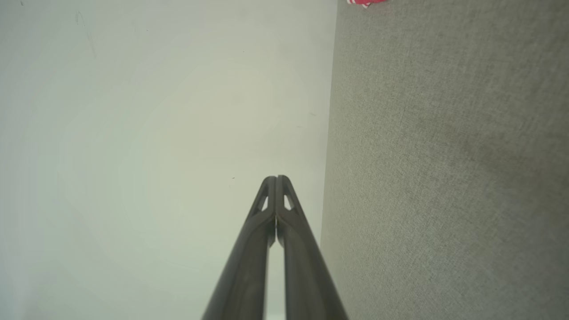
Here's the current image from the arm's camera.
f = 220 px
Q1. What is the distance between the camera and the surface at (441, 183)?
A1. Depth: 0.163 meters.

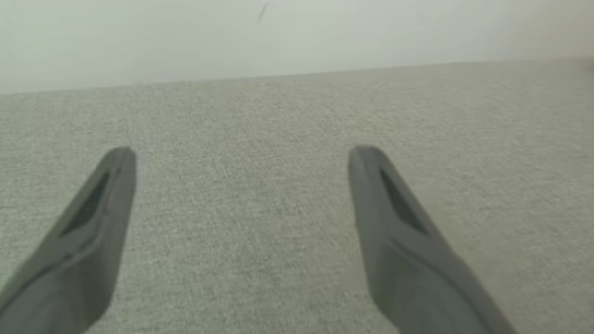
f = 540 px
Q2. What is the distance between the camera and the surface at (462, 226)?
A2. Depth: 0.228 meters.

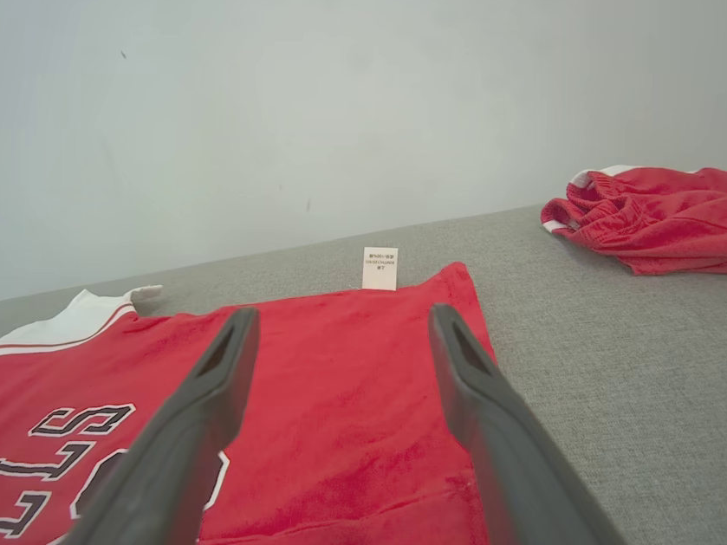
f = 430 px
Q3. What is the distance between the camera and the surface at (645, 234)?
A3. Depth: 0.286 meters.

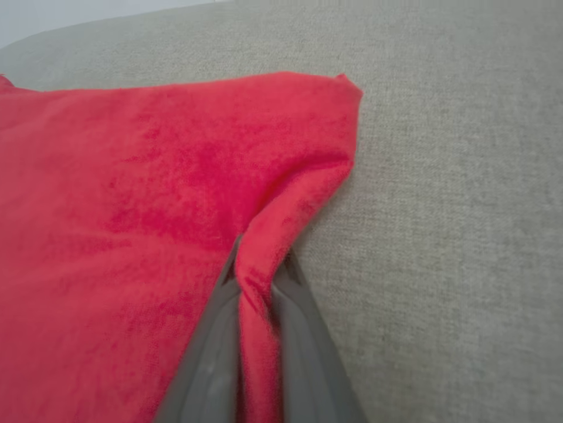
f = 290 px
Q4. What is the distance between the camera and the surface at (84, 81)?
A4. Depth: 0.216 meters.

